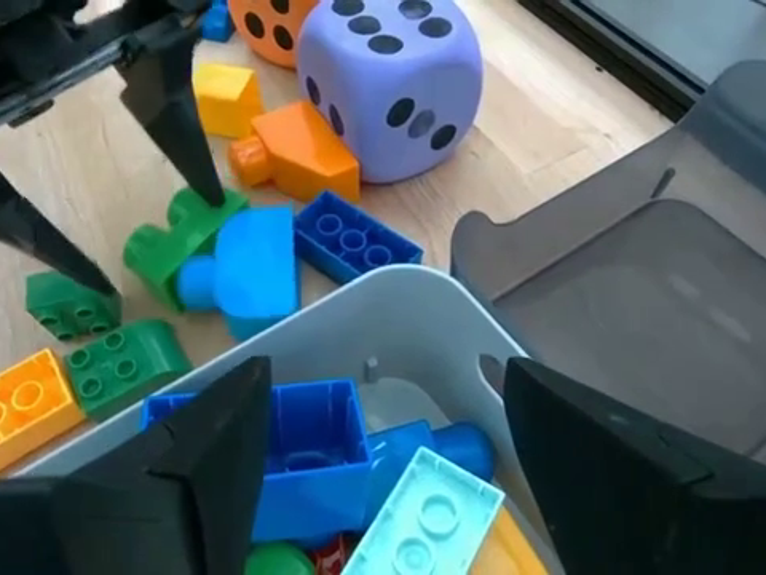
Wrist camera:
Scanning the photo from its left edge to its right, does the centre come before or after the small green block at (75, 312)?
after

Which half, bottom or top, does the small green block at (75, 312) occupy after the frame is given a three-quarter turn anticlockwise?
top

